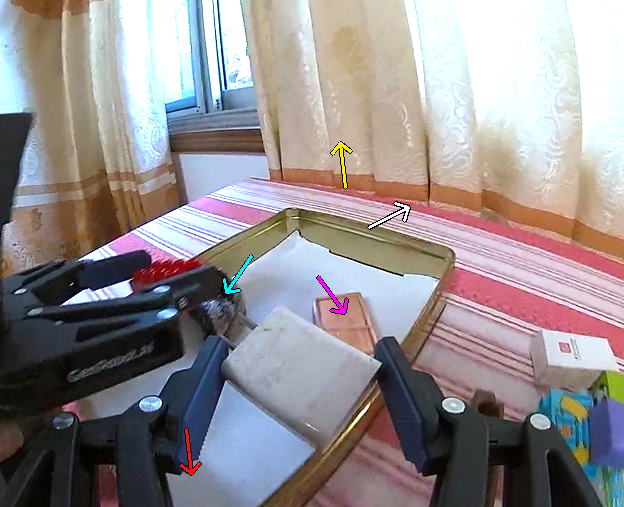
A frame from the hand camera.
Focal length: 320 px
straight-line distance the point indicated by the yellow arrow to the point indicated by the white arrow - 0.16 metres
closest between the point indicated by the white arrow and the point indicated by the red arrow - the point indicated by the red arrow
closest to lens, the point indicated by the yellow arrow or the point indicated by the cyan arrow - the point indicated by the cyan arrow
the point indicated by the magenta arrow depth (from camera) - 0.24 metres
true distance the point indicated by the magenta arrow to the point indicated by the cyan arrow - 0.10 metres
